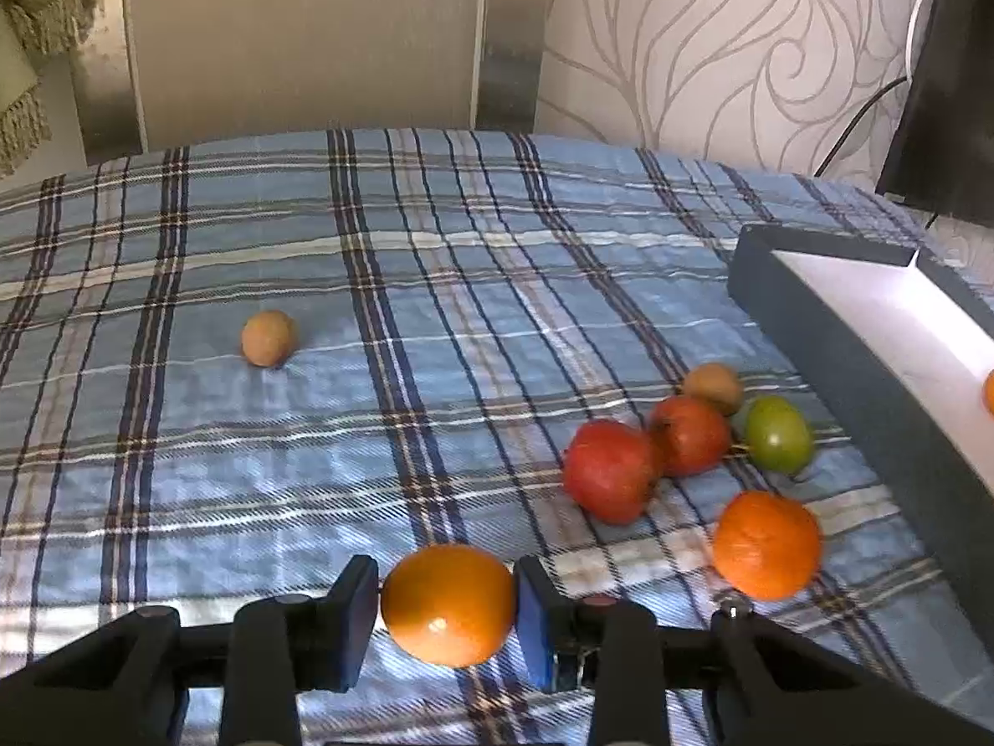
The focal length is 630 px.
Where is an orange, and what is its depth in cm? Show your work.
Position in the image: (448, 606)
Endpoints: (437, 665), (459, 544)
Size in the image = √((459 - 437)² + (665 - 544)²) = 123 px
True size ≈ 2.7 cm
Depth = focal length × true size / size in the image = 630 × 2.7 / 123 = 13.8 cm
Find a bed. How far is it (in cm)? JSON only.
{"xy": [114, 437], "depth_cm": 22.1}
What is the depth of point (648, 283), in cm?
32.6
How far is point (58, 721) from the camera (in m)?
0.059
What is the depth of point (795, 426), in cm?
21.8
